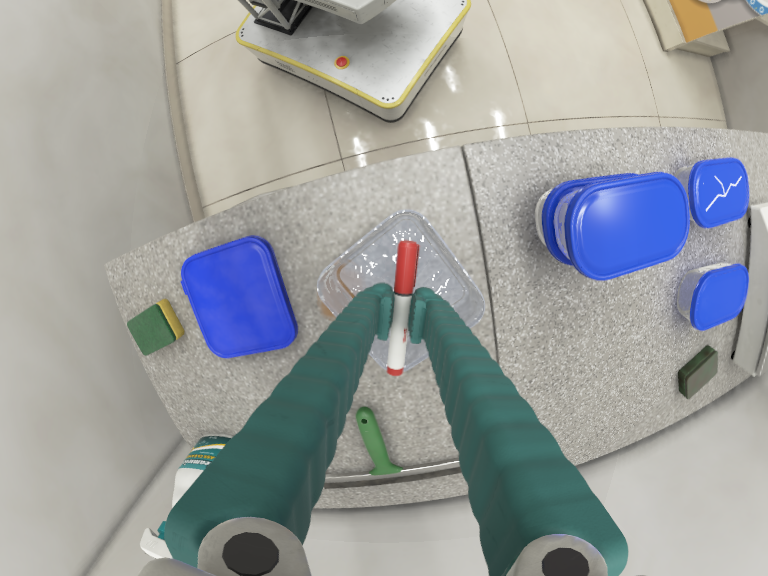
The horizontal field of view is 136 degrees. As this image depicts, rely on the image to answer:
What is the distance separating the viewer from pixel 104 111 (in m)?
0.681

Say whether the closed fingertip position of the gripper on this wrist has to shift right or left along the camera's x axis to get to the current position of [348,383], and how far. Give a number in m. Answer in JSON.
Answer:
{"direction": "left", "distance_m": 0.032}

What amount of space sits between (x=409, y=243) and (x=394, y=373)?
132mm

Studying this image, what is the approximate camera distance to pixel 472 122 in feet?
3.599

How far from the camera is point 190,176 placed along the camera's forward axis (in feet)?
3.862

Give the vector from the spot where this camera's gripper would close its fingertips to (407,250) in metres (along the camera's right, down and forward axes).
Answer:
(0.004, -0.055, -0.020)

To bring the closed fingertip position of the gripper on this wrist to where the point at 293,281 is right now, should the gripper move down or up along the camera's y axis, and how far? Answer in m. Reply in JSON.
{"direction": "up", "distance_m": 0.031}

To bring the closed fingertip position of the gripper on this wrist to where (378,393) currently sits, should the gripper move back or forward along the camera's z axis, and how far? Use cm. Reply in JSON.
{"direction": "forward", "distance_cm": 14.6}

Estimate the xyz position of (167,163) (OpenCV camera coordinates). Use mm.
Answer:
(-872, -501, 1037)

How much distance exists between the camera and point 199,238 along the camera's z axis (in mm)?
395

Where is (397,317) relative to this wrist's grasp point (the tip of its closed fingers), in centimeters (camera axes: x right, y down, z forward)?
(-0.4, 0.5, 0.0)

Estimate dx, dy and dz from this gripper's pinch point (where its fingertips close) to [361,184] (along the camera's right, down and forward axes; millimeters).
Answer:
(-42, -143, 63)

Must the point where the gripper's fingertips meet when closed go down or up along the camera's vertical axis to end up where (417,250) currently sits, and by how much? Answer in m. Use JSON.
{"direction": "up", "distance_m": 0.056}

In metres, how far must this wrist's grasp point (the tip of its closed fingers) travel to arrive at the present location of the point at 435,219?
0.132

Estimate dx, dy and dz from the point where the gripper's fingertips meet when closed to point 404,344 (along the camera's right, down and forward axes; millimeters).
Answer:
(4, 33, 11)

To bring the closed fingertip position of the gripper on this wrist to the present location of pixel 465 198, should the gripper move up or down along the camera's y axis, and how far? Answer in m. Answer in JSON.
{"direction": "up", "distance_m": 0.127}

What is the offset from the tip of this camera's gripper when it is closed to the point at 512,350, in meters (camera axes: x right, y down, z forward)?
(0.160, 0.064, 0.114)

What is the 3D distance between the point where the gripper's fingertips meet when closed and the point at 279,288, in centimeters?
17.6

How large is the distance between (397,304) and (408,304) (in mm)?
10
